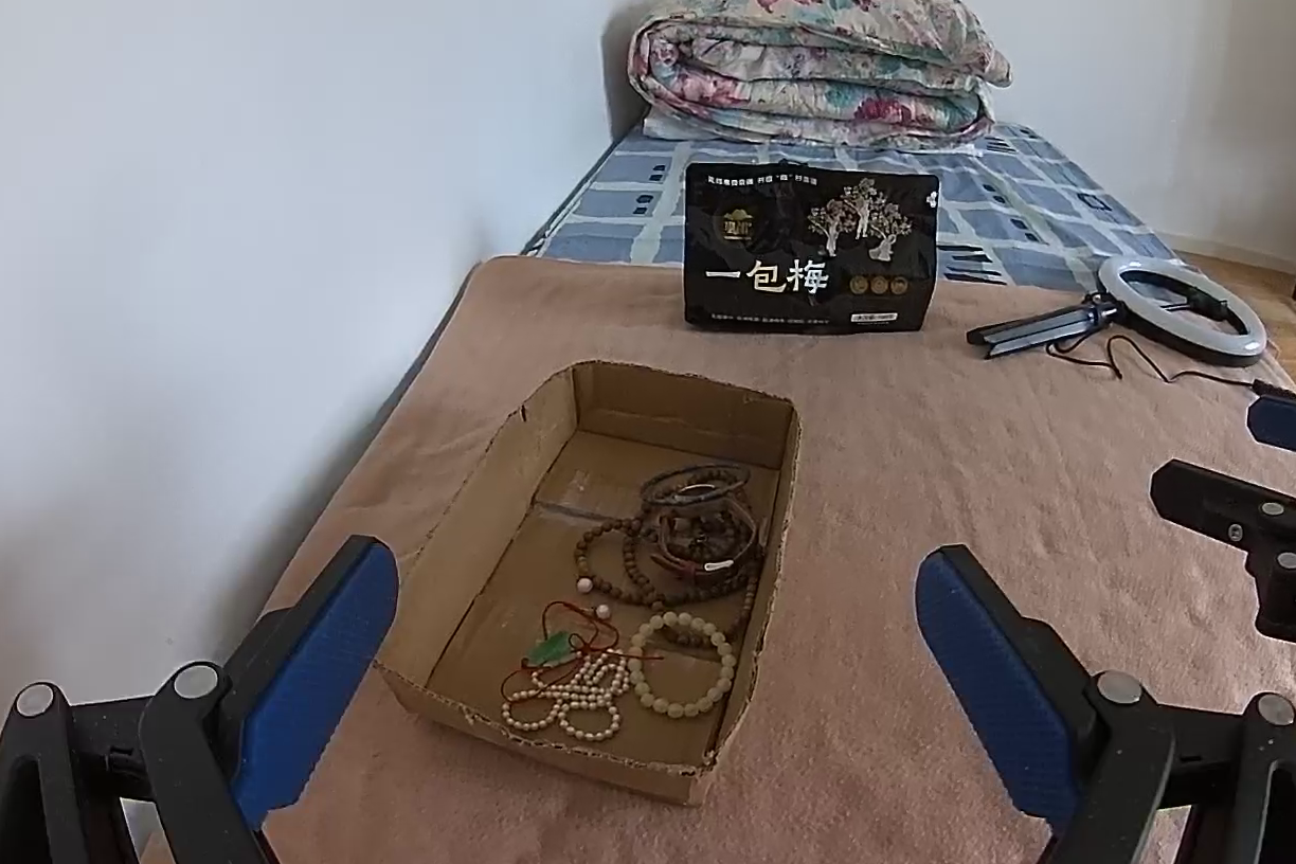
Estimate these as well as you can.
- In image coordinates, must the shallow cardboard box at (x=760, y=628) move up or down to reach the black snack bag at (x=810, y=252)?
- Up
- If the gripper picked up the black snack bag at (x=810, y=252), would it bring it closer to the camera or farther from the camera to place it at the shallow cardboard box at (x=760, y=628)?
- Closer
- Does the black snack bag at (x=810, y=252) have a width below 10 centimeters?
- No
